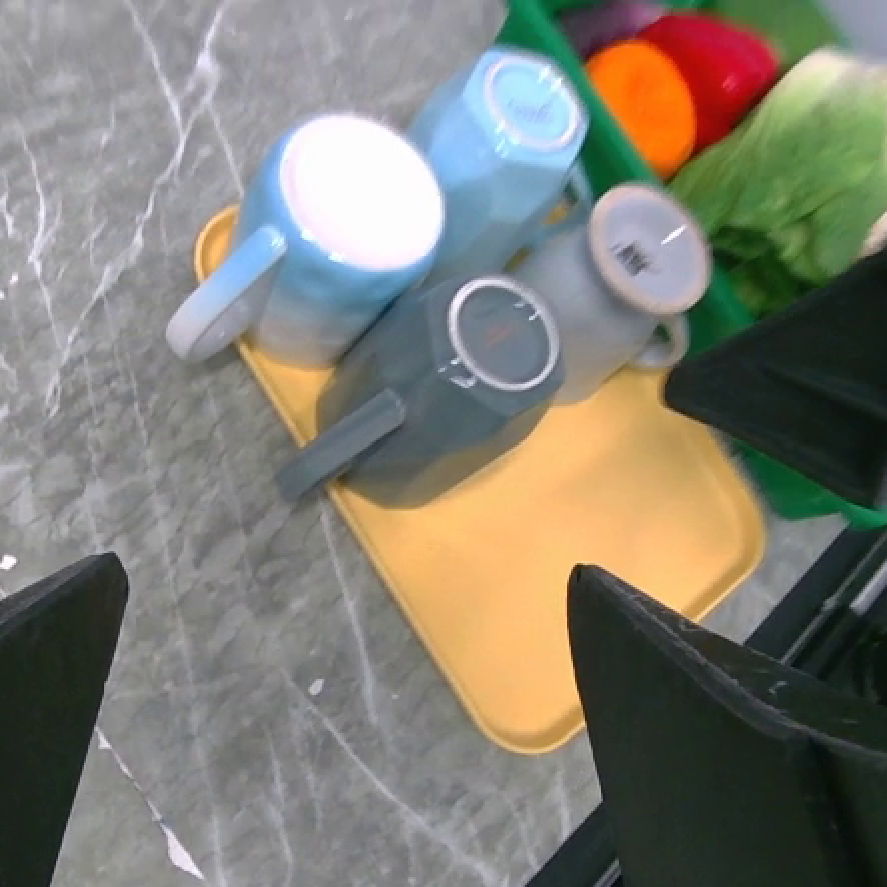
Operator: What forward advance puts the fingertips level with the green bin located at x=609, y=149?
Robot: 33.0 cm
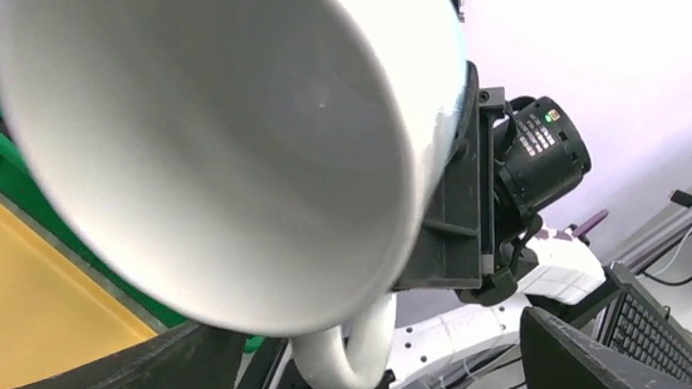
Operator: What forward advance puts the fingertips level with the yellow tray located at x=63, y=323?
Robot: 15.3 cm
